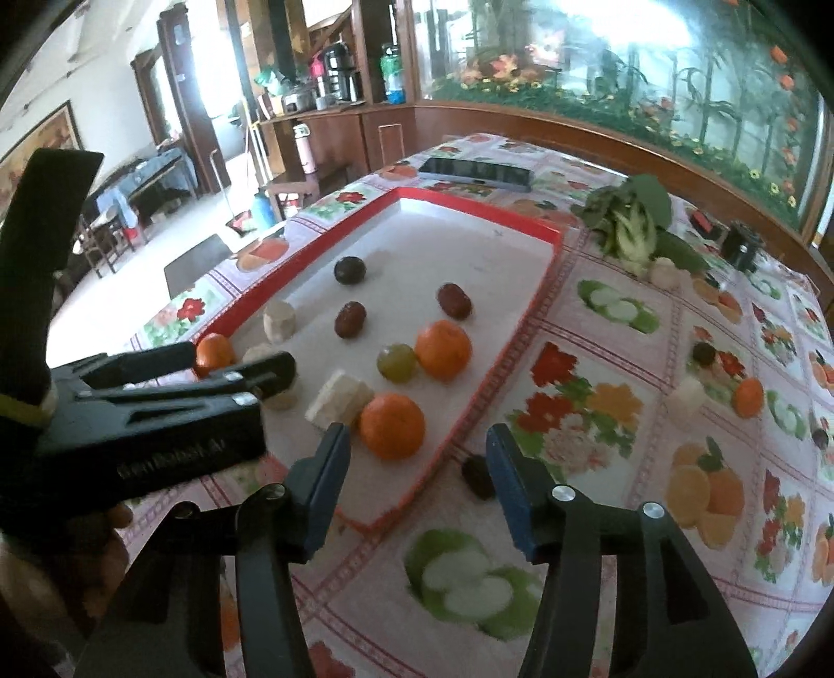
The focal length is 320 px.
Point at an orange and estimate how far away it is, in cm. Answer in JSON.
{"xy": [392, 422], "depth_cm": 16.3}
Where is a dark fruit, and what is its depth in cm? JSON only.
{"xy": [348, 269], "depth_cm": 26.8}
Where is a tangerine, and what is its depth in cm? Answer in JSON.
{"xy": [215, 354], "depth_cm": 20.6}
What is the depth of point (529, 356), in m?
0.22
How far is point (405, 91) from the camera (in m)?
1.08
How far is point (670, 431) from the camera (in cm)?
16.7
